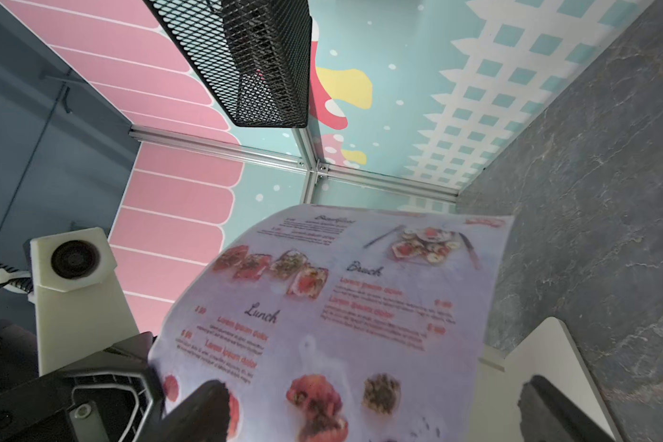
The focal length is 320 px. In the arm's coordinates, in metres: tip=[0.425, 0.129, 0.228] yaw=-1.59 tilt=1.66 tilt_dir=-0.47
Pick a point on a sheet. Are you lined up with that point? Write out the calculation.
Sheet: at (361, 315)
Spot straight below the gripper: (379, 405)
Gap right in the picture ~ 0.018 m (as if seen from straight overhead; perspective puts the point's pixel left of the landing spot)
Gap up in the picture ~ 0.019 m
Picture right, in the arm's axes = (cos(yaw), sin(yaw)) = (cos(-1.59), sin(-1.59)) = (-0.019, -1.000)
Picture up, in the arm's axes = (-sin(yaw), cos(yaw)) = (1.000, -0.019)
Move = gap right * picture right + gap up * picture up = 0.018 * (-0.019, -1.000) + 0.019 * (1.000, -0.019) = (0.019, -0.018) m
New position = tip + move = (0.425, 0.129) + (0.019, -0.018) = (0.444, 0.111) m
Distance to move = sqrt(0.019**2 + (-0.018)**2) = 0.026 m
Lined up (within 0.02 m)? 0.026 >= 0.02, so no
